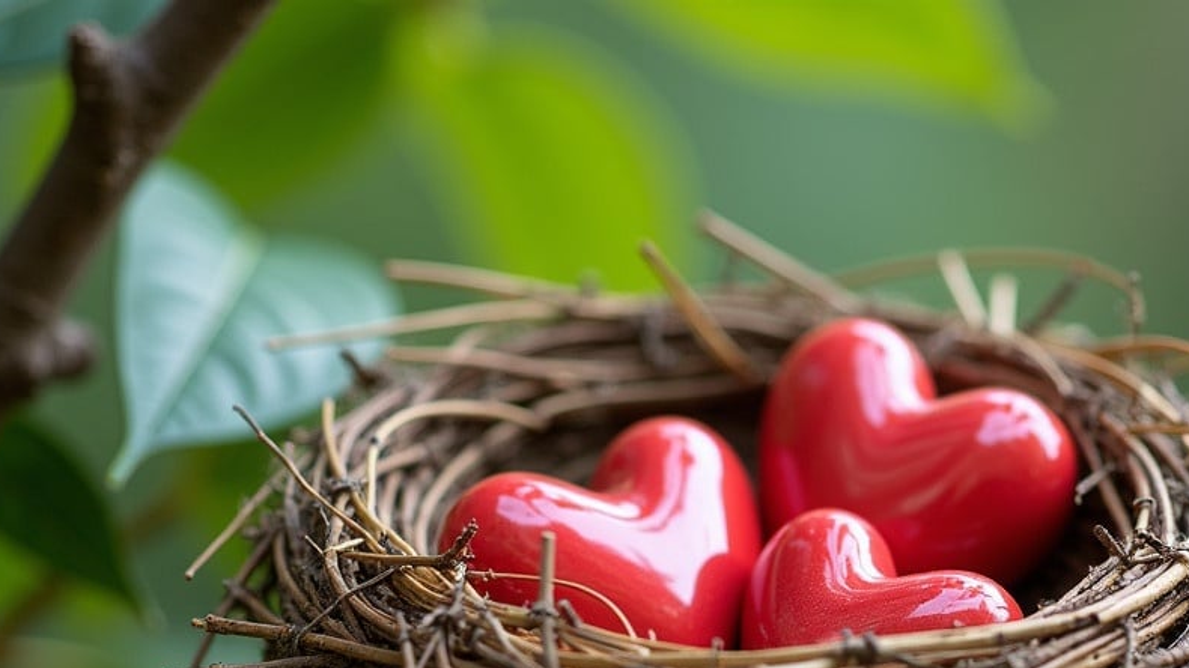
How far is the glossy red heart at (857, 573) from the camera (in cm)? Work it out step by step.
Endpoints: (740, 628), (1014, 598)
Physical size: about 3.1 cm
Size in the image = sqrt((1014 - 740)^2 + (628 - 598)^2) = 276 px
Focal length: about 4320 px
Depth = focal length * physical size / size in the image = 4320 * 3.1 / 276 = 48.5 cm
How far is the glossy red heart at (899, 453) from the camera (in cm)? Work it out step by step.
Endpoints: (763, 406), (1075, 502)
Physical size: about 3.9 cm
Size in the image = sqrt((1075 - 763)^2 + (502 - 406)^2) = 326 px
Depth = focal length * physical size / size in the image = 4320 * 3.9 / 326 = 51.7 cm
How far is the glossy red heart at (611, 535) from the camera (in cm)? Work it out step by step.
Endpoints: (439, 535), (763, 537)
Physical size: about 3.8 cm
Size in the image = sqrt((763 - 439)^2 + (537 - 535)^2) = 324 px
Depth = focal length * physical size / size in the image = 4320 * 3.8 / 324 = 50.7 cm
